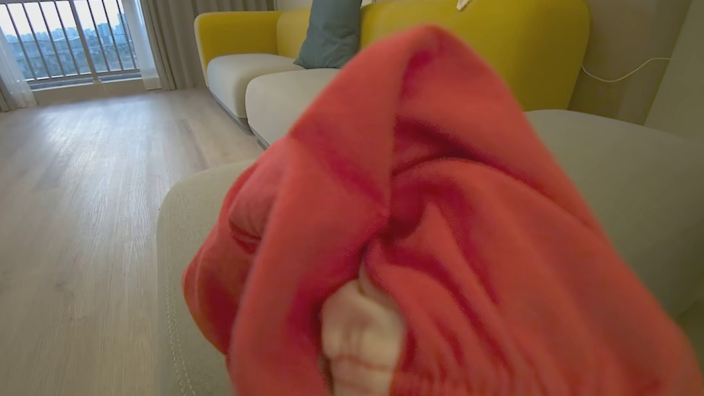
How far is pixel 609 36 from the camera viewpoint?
0.99 metres

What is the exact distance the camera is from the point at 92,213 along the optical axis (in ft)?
3.69

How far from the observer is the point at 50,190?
1285 millimetres

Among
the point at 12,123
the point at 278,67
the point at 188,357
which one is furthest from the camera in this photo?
the point at 12,123

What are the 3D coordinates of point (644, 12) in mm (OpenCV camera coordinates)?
(834, -528, 905)

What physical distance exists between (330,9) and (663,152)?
153.2cm

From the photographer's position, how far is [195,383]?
253mm

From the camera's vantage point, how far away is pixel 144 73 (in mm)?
3008

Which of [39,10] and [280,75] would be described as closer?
[280,75]

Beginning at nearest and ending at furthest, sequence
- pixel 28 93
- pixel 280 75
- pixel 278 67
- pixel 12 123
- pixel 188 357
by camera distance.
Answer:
pixel 188 357, pixel 280 75, pixel 278 67, pixel 12 123, pixel 28 93

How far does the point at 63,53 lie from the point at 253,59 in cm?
207.7

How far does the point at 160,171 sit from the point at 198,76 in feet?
7.32

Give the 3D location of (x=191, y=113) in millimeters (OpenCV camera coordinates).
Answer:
(-1159, -610, 2295)

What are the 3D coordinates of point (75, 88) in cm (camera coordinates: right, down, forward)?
(-248.6, -98.6, 276.1)

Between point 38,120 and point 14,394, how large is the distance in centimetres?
254.6

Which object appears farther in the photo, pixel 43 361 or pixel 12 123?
pixel 12 123

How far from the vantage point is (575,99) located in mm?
1131

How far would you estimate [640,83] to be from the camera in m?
1.00

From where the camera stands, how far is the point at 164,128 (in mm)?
1992

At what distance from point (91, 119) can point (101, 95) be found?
90.6 cm

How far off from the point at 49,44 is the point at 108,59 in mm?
451

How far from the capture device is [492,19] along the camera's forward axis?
1033mm

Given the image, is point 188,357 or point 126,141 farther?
point 126,141
